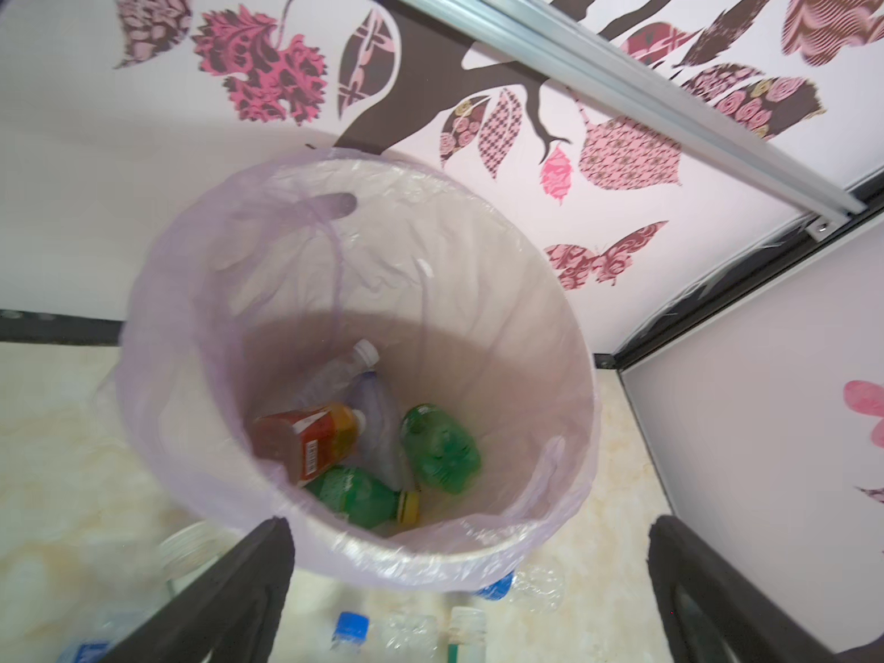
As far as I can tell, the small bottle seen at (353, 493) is 37 cm from the camera.
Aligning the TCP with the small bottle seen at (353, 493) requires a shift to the left.
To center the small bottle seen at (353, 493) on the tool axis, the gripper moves 11 cm left and 21 cm down.
